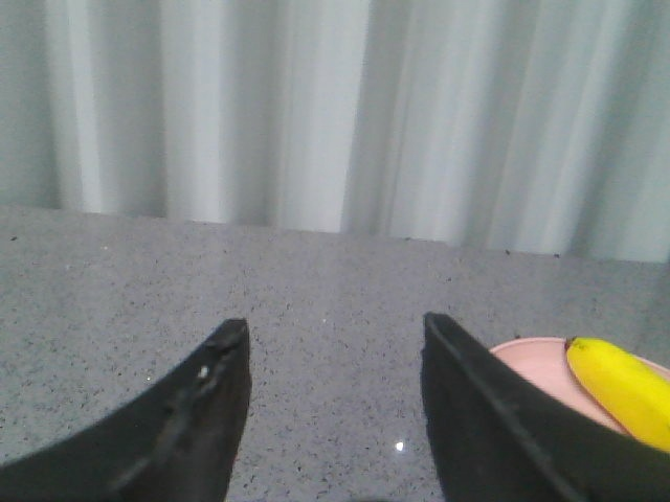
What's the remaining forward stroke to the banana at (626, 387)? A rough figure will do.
20 centimeters.

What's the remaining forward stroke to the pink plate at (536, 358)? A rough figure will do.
26 centimeters.

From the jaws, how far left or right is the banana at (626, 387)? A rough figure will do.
21 centimeters right.

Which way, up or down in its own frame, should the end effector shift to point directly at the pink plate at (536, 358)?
Down.

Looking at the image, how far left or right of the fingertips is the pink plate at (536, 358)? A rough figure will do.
17 centimeters right.

